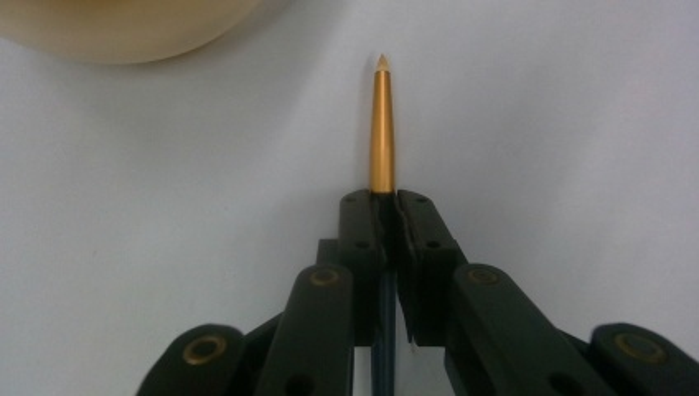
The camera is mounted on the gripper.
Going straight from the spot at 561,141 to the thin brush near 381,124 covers 2.3 inches.
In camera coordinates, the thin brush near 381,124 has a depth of 4.1 inches.
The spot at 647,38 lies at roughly 4.4 inches from the camera.
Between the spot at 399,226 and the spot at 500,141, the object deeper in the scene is the spot at 500,141.
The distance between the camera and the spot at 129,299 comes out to 4.1 inches.
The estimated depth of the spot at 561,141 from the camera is 4.4 inches.
